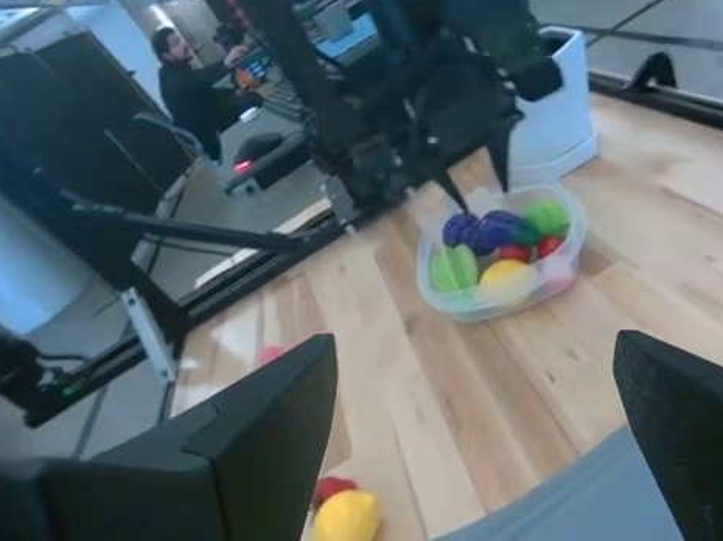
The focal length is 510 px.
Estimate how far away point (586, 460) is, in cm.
33.6
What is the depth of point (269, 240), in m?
0.76
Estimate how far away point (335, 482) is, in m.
0.40
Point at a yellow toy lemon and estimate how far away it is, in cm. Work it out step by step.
Pixel: (345, 520)
Edge pixels: (316, 515), (378, 515)
Size in the image = 378 − 316 = 62 px
Actual size ≈ 4.7 cm
Depth = focal length × actual size ÷ size in the image = 510 × 4.7 ÷ 62 = 38.7 cm
